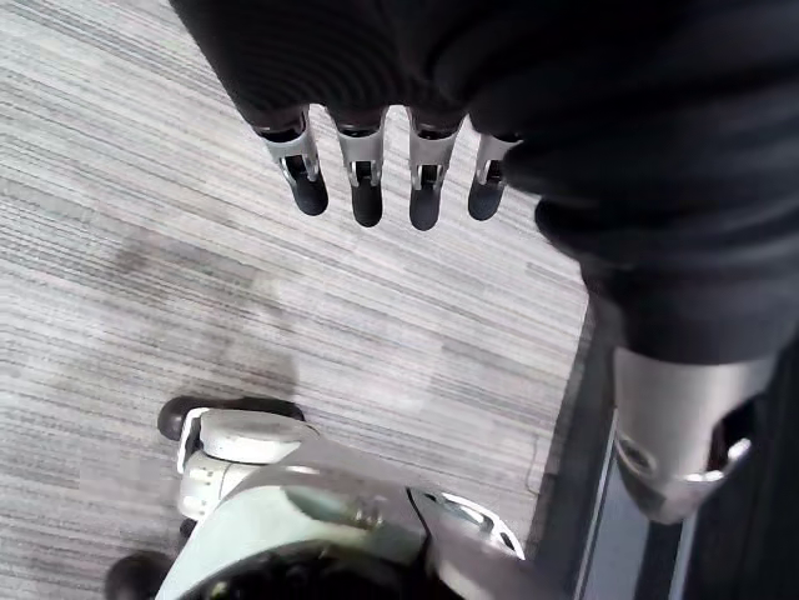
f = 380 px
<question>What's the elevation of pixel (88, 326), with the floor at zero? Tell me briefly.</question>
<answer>Its height is 0.0cm.</answer>
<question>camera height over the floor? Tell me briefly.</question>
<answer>The camera is at 58.7cm.</answer>
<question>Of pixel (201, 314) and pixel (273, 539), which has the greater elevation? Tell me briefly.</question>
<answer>It's pixel (273, 539).</answer>
